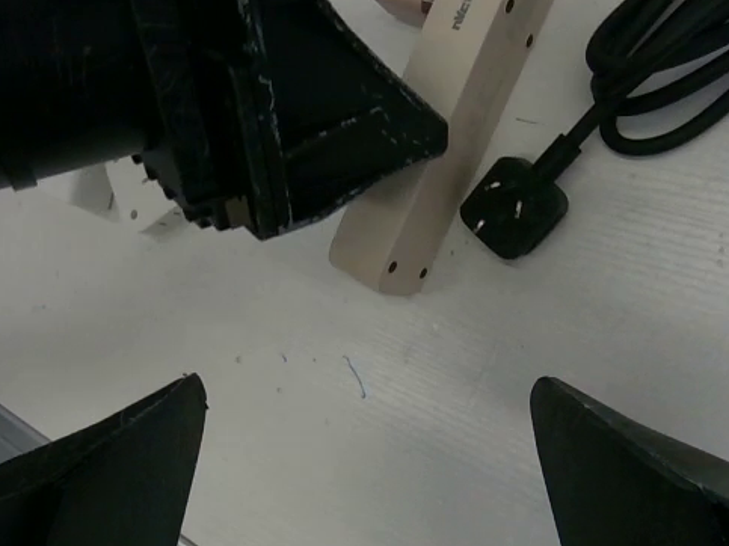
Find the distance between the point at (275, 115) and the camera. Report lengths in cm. ~16.8 cm
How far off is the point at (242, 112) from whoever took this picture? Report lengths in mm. ~147 mm
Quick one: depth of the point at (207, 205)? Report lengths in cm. ~15.7 cm
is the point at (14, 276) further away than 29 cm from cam yes
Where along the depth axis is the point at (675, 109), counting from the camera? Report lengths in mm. ~227 mm
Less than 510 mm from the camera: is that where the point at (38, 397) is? yes
